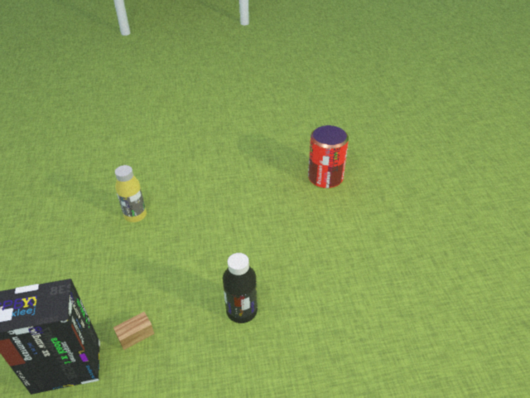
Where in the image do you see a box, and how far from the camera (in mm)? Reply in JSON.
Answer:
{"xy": [48, 337], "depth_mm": 614}

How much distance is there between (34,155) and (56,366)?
23.22 inches

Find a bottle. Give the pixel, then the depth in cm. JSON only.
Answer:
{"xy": [240, 289], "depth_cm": 71.6}

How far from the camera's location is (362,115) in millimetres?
1197

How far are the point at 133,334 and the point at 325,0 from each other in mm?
1401

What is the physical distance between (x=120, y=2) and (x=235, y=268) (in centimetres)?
110.4

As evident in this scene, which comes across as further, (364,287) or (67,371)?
(364,287)

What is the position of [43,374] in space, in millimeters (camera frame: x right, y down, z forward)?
(-302, 238, 666)

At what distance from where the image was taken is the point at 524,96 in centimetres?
125.3

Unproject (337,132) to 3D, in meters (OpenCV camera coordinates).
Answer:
(0.142, -0.131, 0.960)

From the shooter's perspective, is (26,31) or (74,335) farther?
(26,31)

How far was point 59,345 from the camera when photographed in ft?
2.07

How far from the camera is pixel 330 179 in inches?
38.72

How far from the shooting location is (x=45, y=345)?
2.049 feet

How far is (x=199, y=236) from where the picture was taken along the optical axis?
35.86 inches

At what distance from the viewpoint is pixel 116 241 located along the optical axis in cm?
90.4

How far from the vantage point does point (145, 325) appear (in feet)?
2.44

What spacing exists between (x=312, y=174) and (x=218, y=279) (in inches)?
11.89

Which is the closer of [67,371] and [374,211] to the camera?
[67,371]
